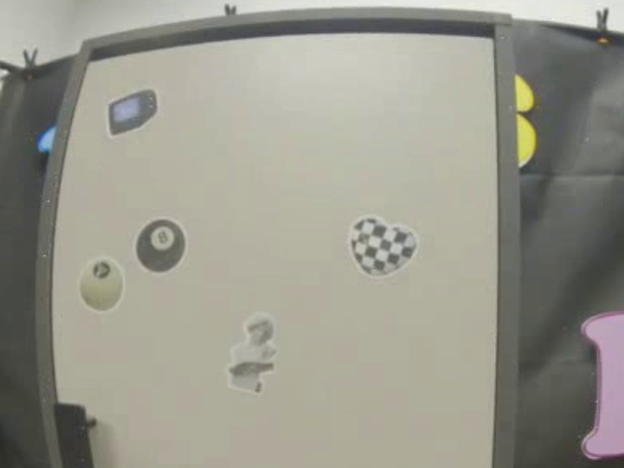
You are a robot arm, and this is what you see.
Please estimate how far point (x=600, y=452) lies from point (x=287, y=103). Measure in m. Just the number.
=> 0.961
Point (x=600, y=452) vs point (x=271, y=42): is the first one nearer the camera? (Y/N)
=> N.
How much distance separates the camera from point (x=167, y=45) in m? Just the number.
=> 0.447
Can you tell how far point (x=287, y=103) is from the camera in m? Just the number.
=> 0.413
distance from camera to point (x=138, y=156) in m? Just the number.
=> 0.427
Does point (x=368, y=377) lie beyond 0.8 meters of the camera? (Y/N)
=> N.
